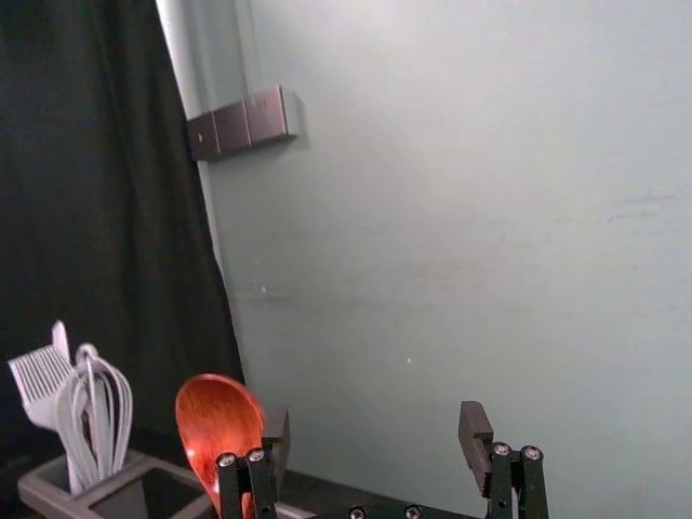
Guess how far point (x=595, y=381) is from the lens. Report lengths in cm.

It's 61.6cm away.

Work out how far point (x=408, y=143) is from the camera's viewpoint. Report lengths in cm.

69.6cm, roughly.

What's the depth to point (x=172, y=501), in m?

Its depth is about 0.286m.

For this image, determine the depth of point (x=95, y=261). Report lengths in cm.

Roughly 82.5cm.

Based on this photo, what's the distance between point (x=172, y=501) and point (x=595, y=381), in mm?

It's about 584mm.

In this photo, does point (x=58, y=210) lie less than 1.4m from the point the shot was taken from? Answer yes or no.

yes

